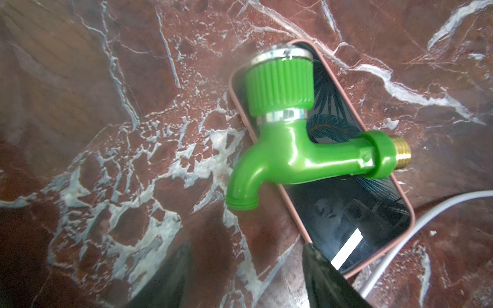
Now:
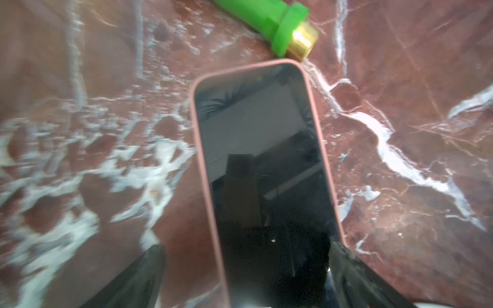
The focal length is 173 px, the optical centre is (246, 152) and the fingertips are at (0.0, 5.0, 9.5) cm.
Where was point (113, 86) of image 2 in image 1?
[159, 101]
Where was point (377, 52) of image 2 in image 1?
[359, 16]
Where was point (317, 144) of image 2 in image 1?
[340, 97]
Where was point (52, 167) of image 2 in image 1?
[125, 185]
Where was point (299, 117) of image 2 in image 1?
[315, 81]
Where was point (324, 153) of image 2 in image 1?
[349, 102]
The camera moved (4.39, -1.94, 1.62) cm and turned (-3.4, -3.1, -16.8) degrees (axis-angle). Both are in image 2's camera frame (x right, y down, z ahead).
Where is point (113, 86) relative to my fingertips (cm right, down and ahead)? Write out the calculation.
In image 1: (159, 101)
Lens distortion: small
Corrected for the turn = (159, 101) rotated by (3.4, 3.1, 16.8) degrees = (188, 69)
Shift in x = 188 − 113 = 75 px
Pixels from centre = 188 − 246 = -58 px
Depth = (focal length × move right − pixels from centre × move ahead) / shift = (173 × 4.39 − (-58) × 1.62) / 75 = (759.47 − (-93.96)) / 75 = 853.43 / 75 = 11.4 cm
Right of the camera ≈ -8.8 cm
Down from the camera ≈ -4.1 cm
From the fingertips = (right, down, depth) − fingertips = (-8.8, -4.1, 11.4) − (0.0, 5.0, 9.5) = (-8.8, -9.1, 1.9) cm
Between the fingers? no
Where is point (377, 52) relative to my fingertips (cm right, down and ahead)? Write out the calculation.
In image 1: (359, 16)
Lens distortion: small
Corrected for the turn = (359, 16) rotated by (3.4, 3.1, 16.8) degrees = (418, 36)
Shift in x = 418 − 377 = 41 px
Pixels from centre = 418 − 246 = 172 px
Depth = (focal length × move right − pixels from centre × move ahead) / shift = (173 × 4.39 − 172 × 1.62) / 41 = (759.47 − 278.64) / 41 = 480.83 / 41 = 11.7 cm
Right of the camera ≈ 8.9 cm
Down from the camera ≈ -6.4 cm
From the fingertips = (right, down, depth) − fingertips = (8.9, -6.4, 11.7) − (0.0, 5.0, 9.5) = (8.9, -11.4, 2.2) cm
Between the fingers? no
